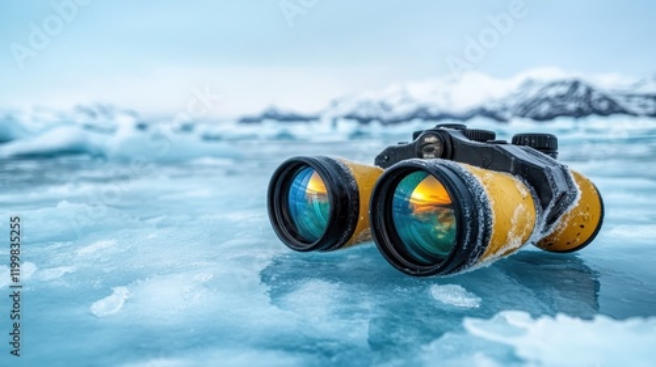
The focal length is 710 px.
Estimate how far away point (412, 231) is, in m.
0.392
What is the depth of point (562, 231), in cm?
44.2
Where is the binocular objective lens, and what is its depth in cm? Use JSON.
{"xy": [424, 218], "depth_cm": 38.4}
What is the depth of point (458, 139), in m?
0.416
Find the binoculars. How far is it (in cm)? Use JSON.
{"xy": [438, 201], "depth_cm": 37.6}
